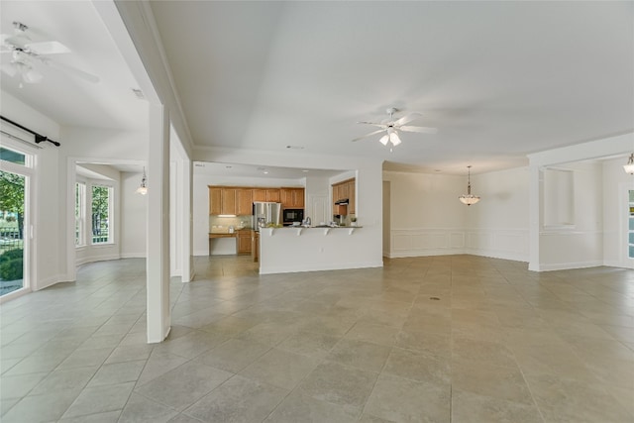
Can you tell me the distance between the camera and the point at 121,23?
1.70m

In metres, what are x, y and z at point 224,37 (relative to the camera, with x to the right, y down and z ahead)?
(-0.76, -1.44, 2.41)

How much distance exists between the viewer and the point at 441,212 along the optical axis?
9797 millimetres

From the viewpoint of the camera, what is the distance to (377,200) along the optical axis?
727 cm

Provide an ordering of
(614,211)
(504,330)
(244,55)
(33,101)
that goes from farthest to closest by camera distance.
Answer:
(614,211), (33,101), (504,330), (244,55)

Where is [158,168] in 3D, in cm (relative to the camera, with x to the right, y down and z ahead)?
(-152, -41, 282)

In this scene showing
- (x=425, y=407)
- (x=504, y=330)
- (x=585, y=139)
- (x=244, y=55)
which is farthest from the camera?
(x=585, y=139)

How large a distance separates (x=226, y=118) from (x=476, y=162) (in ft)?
21.4

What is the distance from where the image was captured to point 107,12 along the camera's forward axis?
161 centimetres

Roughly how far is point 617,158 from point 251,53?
9388 millimetres

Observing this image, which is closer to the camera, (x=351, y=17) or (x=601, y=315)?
(x=351, y=17)

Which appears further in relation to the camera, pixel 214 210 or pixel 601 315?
pixel 214 210

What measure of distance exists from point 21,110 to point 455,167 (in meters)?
9.35

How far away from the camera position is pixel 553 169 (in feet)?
23.7

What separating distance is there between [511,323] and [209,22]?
4348 mm

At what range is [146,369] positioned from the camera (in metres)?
2.42

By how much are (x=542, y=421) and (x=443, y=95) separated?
3164 millimetres

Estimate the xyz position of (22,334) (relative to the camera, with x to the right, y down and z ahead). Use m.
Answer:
(-3.12, 1.30, 3.10)

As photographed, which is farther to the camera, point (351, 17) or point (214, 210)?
point (214, 210)

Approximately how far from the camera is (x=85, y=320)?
3.54 meters

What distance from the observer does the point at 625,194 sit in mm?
7371

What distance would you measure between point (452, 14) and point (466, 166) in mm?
6990

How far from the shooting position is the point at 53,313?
12.3 feet
